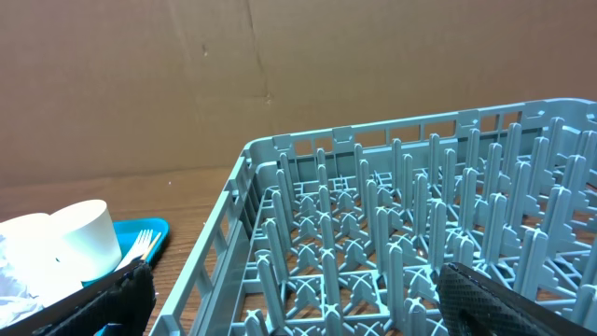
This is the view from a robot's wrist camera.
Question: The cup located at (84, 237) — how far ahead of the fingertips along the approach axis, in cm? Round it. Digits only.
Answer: 21

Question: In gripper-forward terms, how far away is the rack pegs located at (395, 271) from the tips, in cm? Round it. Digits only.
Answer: 11

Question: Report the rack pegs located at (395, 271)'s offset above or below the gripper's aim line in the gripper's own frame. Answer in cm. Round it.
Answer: down 11

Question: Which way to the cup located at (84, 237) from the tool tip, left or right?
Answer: left

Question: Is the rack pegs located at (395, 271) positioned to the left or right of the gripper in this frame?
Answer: right

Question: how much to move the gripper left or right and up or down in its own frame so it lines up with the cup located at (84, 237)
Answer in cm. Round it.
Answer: left 25, down 15

